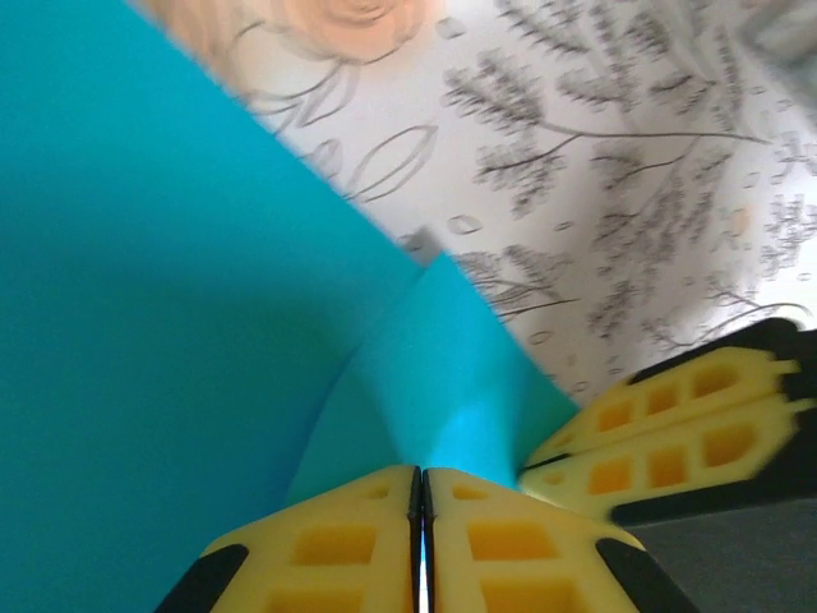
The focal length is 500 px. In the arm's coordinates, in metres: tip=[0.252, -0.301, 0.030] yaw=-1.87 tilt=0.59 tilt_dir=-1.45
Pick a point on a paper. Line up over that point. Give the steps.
Paper: pixel (610, 165)
Where the gripper would land: (396, 466)
Error right in the picture ≈ 0.063 m
Error up in the picture ≈ 0.060 m
Picture right, in the arm's axes = (cos(yaw), sin(yaw)) = (cos(-1.87), sin(-1.87)) = (-0.295, -0.956)
Picture up, in the arm's axes = (-sin(yaw), cos(yaw)) = (0.956, -0.295)
Move = error right × picture right + error up × picture up = 0.063 × (-0.295, -0.956) + 0.060 × (0.956, -0.295) = (0.039, -0.078) m
New position = tip + move = (0.252, -0.301) + (0.039, -0.078) = (0.291, -0.379) m
Distance to move = √(0.039² + (-0.078)²) = 0.087 m
Already lined up (within 0.02 m)? 0.087 ≥ 0.02, so no
